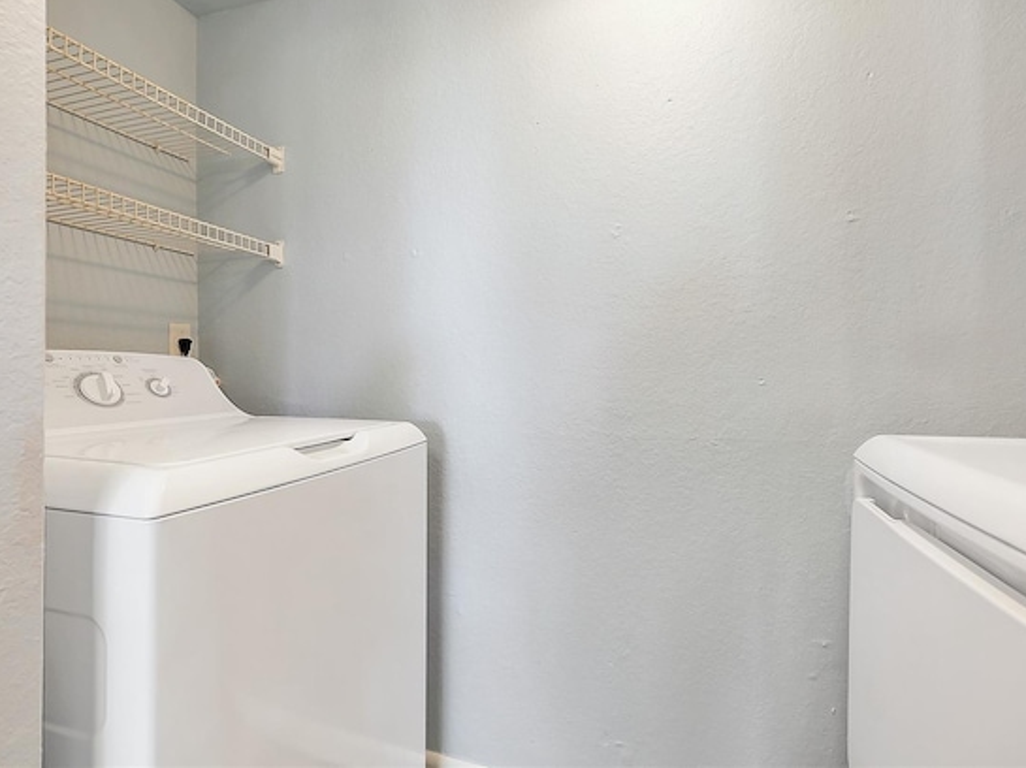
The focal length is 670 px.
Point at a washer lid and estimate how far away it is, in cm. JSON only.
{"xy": [206, 462], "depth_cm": 101.6}
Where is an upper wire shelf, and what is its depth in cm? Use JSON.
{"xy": [140, 106], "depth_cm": 178.9}
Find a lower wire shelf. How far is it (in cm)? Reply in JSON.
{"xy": [144, 221], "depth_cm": 153.4}
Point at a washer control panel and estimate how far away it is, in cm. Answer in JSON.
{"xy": [127, 388], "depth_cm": 149.4}
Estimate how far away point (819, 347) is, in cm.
149.3
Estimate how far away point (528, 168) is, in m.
1.694
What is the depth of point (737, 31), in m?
1.534
